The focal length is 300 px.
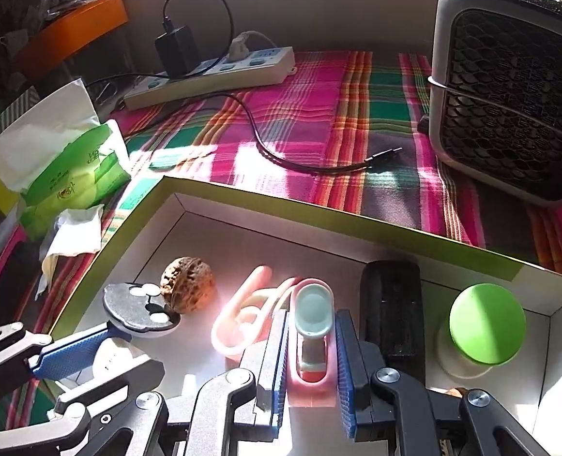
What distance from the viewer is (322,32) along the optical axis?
399mm

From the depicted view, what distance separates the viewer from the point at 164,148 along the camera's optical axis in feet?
0.908

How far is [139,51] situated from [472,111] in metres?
0.622

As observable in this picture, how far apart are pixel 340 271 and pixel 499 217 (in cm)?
10.7

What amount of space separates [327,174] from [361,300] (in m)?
0.102

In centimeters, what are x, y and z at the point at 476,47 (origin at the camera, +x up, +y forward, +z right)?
(9.6, 10.8, 9.7)

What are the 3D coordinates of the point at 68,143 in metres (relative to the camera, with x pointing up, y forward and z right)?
(0.086, 0.233, -0.212)

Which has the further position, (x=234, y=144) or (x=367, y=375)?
(x=234, y=144)

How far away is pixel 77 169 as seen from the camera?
0.225 metres

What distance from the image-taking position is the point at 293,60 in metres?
0.343

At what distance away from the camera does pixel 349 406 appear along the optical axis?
0.224 ft

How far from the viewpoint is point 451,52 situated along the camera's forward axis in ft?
0.397

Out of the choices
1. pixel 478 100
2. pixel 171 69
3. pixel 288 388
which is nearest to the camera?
pixel 288 388

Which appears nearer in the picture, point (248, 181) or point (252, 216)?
point (252, 216)

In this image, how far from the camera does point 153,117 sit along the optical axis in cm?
34.6

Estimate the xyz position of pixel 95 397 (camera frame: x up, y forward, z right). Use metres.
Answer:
(-0.066, 0.088, -0.077)

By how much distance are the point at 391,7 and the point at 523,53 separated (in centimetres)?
34.5

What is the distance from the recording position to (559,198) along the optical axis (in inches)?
4.67

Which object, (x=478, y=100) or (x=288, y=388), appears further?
(x=478, y=100)

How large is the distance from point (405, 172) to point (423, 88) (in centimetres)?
15.1

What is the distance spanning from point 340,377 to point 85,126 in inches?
11.85

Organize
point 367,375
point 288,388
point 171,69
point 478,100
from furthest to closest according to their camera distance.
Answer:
point 171,69, point 478,100, point 288,388, point 367,375

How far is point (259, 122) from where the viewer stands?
0.867 ft
